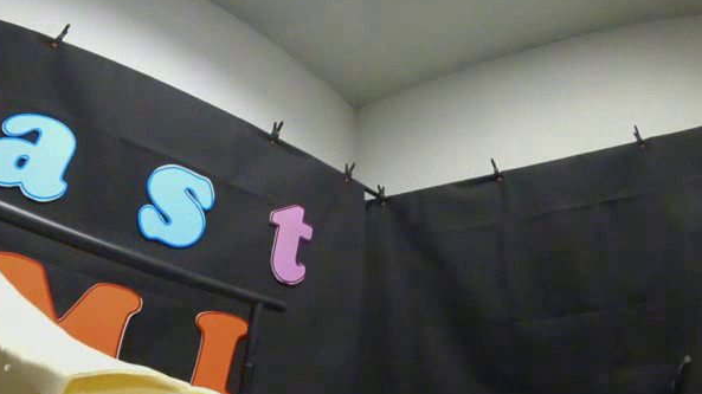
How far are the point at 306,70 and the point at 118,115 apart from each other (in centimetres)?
222.4

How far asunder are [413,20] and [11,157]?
8.361 ft

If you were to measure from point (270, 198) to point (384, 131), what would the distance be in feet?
5.95

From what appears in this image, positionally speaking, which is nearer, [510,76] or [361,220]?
[361,220]

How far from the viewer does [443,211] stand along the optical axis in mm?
1475

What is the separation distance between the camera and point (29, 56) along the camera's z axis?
714mm

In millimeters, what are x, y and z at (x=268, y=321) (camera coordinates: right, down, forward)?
(-224, 403, 1011)

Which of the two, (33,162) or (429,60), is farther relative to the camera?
(429,60)

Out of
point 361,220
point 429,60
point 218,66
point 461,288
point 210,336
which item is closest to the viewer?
point 210,336

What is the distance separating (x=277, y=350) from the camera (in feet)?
3.28

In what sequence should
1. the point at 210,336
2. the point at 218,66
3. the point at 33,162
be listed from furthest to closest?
the point at 218,66 > the point at 210,336 > the point at 33,162

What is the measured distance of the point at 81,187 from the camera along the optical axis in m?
0.72

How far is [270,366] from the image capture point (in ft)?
3.16

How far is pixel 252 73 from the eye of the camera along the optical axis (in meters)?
2.41

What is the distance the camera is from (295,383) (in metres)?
1.01

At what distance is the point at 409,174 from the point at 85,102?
1.97m

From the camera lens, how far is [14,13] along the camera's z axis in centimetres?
105.4

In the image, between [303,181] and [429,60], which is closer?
[303,181]

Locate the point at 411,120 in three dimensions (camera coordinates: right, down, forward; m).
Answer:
(0.467, -0.633, 2.734)

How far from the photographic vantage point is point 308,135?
2712mm

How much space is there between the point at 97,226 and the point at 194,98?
608mm

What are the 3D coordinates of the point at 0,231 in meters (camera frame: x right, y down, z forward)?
(-0.706, 0.065, 0.527)

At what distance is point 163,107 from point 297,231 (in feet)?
2.04
